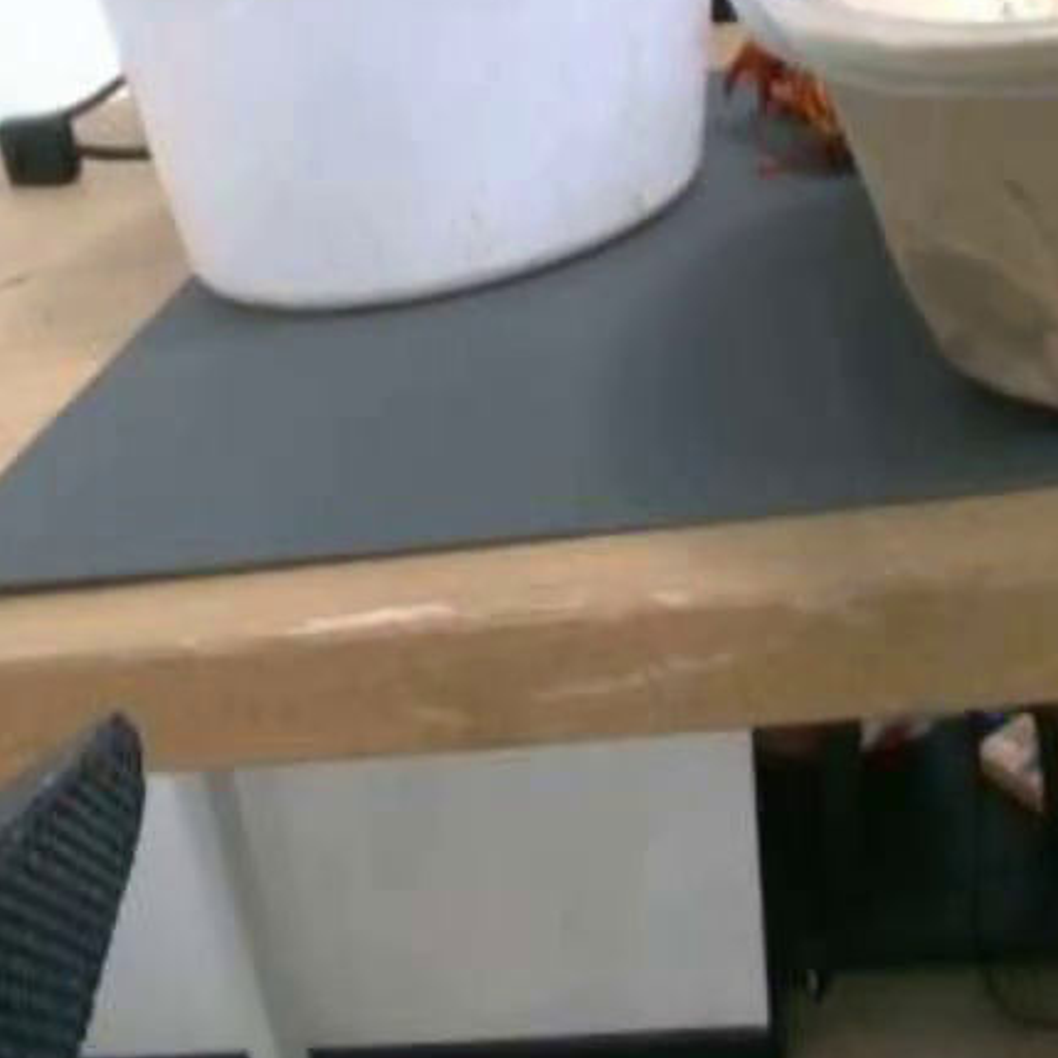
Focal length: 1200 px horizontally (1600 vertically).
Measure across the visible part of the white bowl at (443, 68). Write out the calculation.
Actual size ≈ 17.4 cm
Edge pixels: (149, 133), (705, 11)
Size in the image = √((705 − 149)² + (133 − 11)²) = 569 px
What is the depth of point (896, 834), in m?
1.23
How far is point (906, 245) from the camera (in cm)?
22.9
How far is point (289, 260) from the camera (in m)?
0.36
